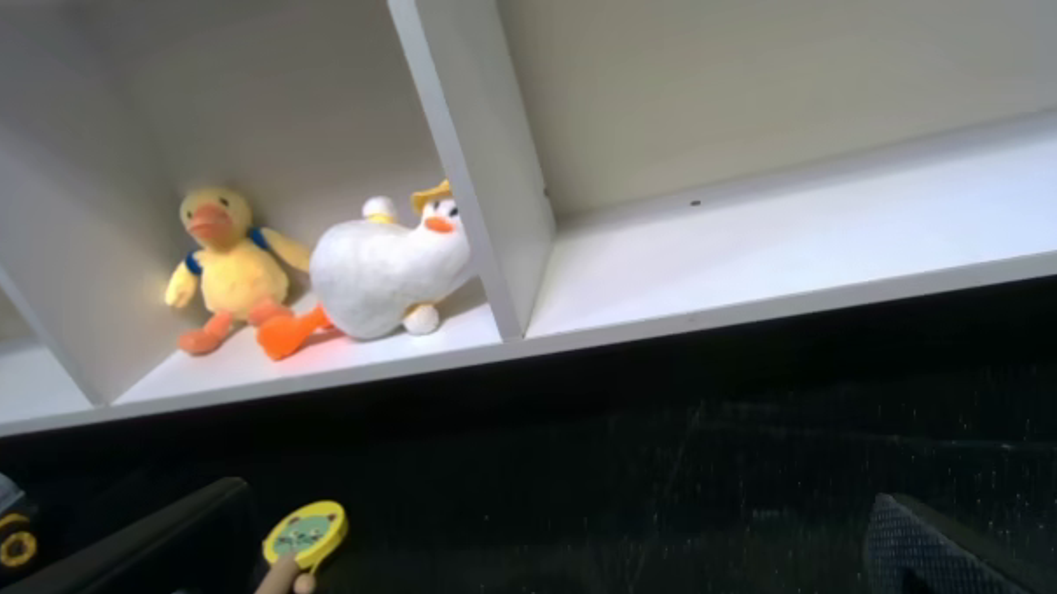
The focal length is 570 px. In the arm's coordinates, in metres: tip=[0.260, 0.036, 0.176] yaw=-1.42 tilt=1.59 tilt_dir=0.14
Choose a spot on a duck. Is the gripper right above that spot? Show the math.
Duck: pixel (227, 262)
Going straight down, the gripper lands: below the picture
Error right in the picture: about -0.260 m
Error up in the picture: about 0.342 m
Picture right, in the arm's axes = (cos(yaw), sin(yaw)) = (cos(-1.42), sin(-1.42)) = (0.150, -0.989)
Picture up, in the arm's axes = (-sin(yaw), cos(yaw)) = (0.989, 0.150)
Move = error right * picture right + error up * picture up = -0.260 * (0.150, -0.989) + 0.342 * (0.989, 0.150) = (0.299, 0.308) m
New position = tip + move = (0.260, 0.036) + (0.299, 0.308) = (0.559, 0.344) m
Length of the move = sqrt(0.299^2 + 0.308^2) = 0.429 m
Lined up (within 0.02 m)? 0.429 >= 0.02, so no
